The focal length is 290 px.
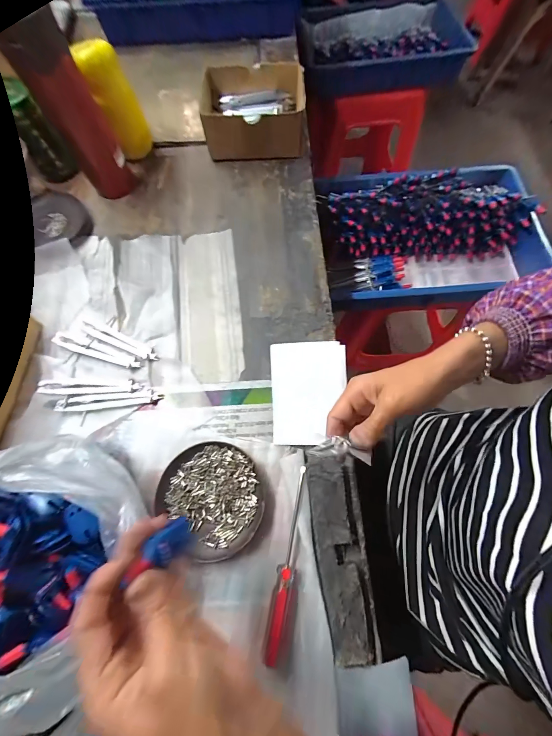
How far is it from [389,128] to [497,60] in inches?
38.37

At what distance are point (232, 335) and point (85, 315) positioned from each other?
0.20 meters

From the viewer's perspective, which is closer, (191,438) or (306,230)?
(191,438)

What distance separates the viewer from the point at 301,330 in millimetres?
398

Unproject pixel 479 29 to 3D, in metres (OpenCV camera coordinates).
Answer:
(0.900, -1.495, 1.282)

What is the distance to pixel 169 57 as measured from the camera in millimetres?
526

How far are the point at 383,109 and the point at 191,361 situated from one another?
0.91 meters

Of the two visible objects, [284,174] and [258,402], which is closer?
[258,402]

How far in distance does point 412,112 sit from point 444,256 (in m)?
0.58

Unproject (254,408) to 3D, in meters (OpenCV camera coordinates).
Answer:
(-0.027, 0.051, 0.366)

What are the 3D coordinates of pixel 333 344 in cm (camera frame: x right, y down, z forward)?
(7.7, -3.2, 39.2)

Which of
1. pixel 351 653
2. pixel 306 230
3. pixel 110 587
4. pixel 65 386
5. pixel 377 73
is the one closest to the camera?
pixel 110 587

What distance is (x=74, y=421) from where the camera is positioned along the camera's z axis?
1.175ft

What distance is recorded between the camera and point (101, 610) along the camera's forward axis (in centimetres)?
16.9

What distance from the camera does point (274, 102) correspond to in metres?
0.48

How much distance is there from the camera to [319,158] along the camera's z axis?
3.287 feet

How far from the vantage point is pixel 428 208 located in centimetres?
53.7

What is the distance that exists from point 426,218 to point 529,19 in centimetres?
150.5

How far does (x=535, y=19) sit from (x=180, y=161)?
1.74 meters

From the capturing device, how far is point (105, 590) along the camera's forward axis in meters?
0.17

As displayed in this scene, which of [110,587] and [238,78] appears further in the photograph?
[238,78]

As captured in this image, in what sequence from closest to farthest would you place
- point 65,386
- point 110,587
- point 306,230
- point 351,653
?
point 110,587 → point 351,653 → point 65,386 → point 306,230

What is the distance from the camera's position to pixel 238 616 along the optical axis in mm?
295
